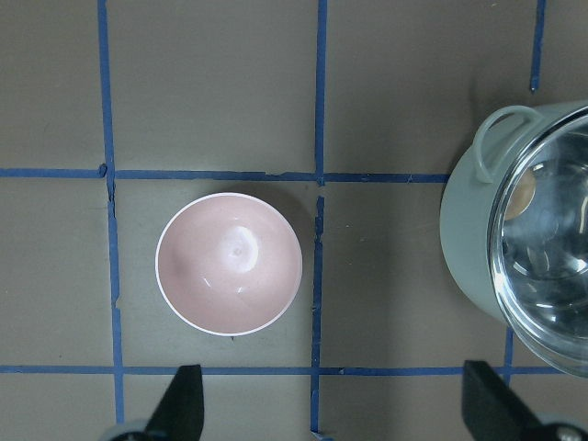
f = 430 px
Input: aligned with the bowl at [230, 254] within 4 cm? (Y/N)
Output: N.
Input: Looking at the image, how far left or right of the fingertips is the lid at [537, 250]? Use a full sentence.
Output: The sideways correction needed to align the end effector with the lid at [537, 250] is 254 mm to the right.
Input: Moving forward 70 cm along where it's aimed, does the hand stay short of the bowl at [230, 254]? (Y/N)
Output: N.
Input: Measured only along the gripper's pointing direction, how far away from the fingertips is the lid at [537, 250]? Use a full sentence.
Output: The forward offset of the lid at [537, 250] from the gripper's fingertips along the gripper's axis is 309 mm.
